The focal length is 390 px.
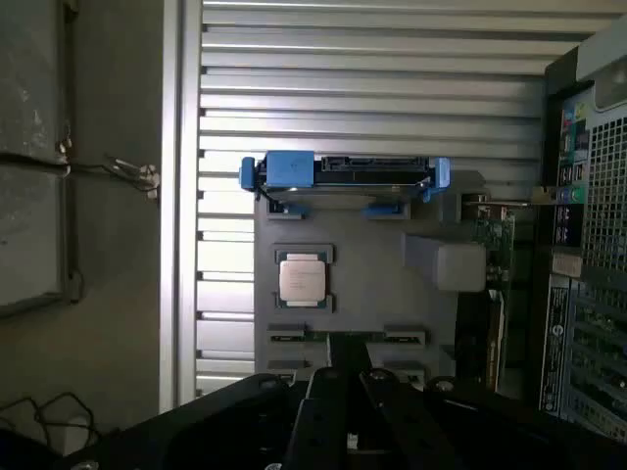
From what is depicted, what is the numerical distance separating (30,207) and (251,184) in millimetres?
1168

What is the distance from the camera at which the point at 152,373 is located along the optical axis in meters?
1.235

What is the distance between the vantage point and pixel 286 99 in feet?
1.219

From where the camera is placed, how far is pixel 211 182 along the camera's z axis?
376 millimetres

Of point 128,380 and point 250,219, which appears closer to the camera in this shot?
point 250,219

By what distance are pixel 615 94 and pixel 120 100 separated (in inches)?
49.50

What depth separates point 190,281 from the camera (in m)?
0.380

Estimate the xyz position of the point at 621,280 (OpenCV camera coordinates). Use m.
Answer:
(0.219, 0.029, 0.270)

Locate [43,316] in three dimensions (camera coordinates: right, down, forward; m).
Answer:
(-0.876, 0.251, 1.241)

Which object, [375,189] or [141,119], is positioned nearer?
[375,189]

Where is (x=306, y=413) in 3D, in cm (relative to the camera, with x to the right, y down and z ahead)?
(-0.1, 3.9, 8.7)

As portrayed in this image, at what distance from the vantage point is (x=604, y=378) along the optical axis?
12.26 inches

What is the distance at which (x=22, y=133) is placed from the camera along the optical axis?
1030mm

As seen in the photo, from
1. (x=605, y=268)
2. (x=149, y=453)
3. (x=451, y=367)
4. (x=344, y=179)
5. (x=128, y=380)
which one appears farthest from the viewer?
(x=128, y=380)

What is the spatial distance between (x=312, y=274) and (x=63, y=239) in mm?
1083

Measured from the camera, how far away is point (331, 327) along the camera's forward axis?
1.229 ft

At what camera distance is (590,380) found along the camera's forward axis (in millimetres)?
327

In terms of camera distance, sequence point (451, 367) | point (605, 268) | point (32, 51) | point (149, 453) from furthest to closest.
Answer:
1. point (32, 51)
2. point (451, 367)
3. point (605, 268)
4. point (149, 453)

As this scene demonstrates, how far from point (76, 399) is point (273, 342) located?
1254 mm

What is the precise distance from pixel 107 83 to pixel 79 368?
3.010 ft

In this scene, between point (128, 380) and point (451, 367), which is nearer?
point (451, 367)

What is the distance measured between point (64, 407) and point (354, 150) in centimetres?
140.0

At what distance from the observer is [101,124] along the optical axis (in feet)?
3.893
